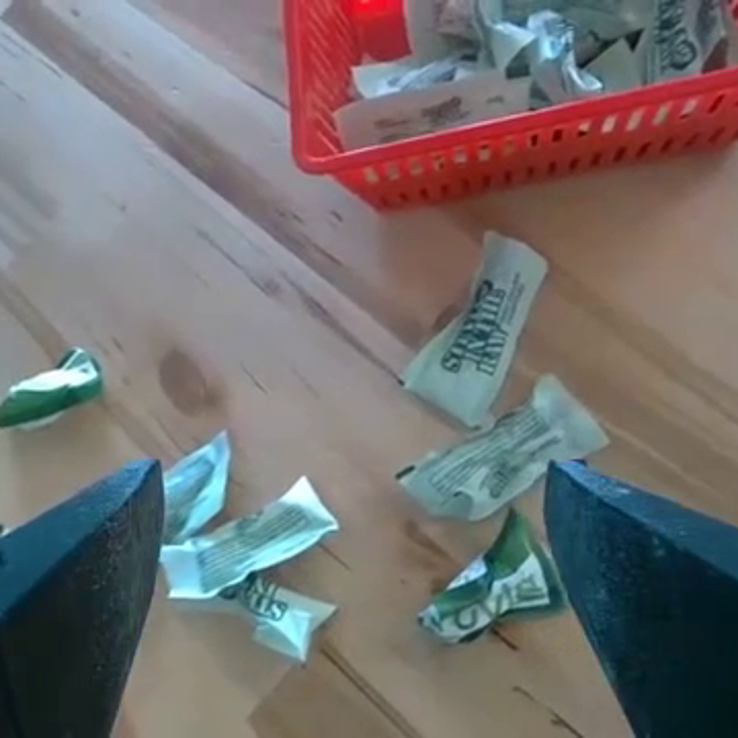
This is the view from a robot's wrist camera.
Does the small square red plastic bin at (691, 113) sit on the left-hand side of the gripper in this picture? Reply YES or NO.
NO
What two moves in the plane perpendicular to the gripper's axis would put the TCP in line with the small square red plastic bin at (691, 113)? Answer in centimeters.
10 cm to the right, 6 cm up
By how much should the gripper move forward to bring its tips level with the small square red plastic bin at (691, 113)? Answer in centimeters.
11 cm
